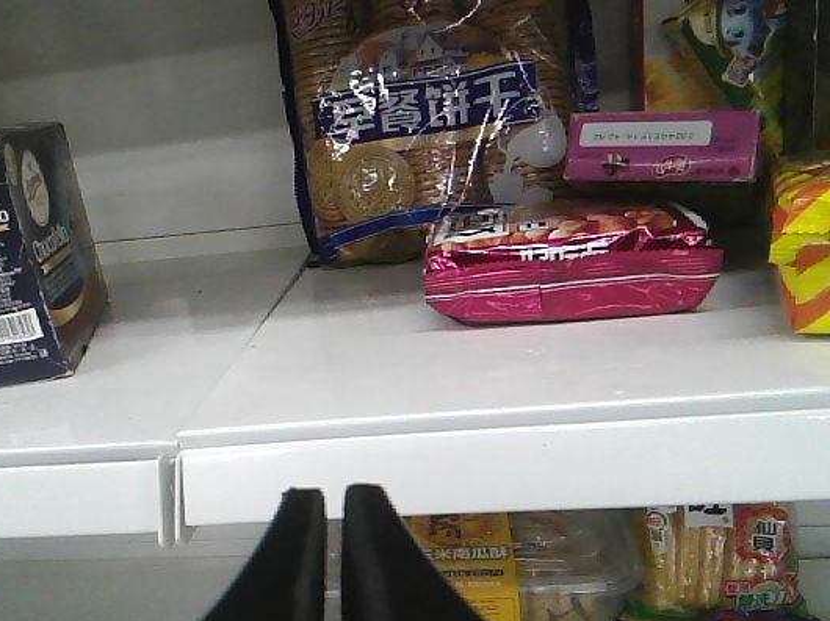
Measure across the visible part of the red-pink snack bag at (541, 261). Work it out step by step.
Physical span ≈ 12.0 cm
Opposite edges: (426, 268), (720, 251)
Apparent span = √((720 - 426)² + (268 - 251)²) = 294 px
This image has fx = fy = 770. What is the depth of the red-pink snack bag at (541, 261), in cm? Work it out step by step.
Depth = focal length × physical span / apparent span = 770 × 12.0 / 294 = 31.4 cm
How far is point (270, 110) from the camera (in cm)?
59.3
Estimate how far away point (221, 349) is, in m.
0.41
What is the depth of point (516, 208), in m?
0.41
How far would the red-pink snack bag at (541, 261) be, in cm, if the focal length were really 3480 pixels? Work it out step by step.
Depth = focal length × physical span / apparent span = 3480 × 12.0 / 294 = 142.0 cm
